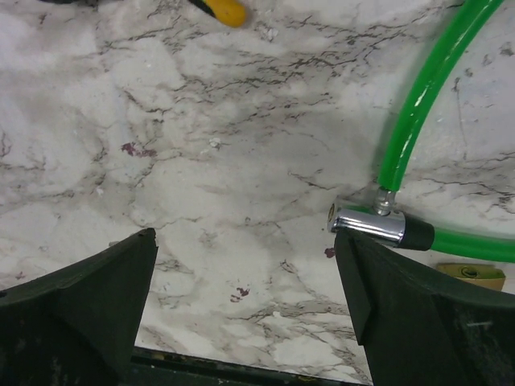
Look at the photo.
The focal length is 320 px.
Q1. What is the separation between the fingertips and the green hose at (475, 14)? (Unit: inches) Just the number.
A1. 5.4

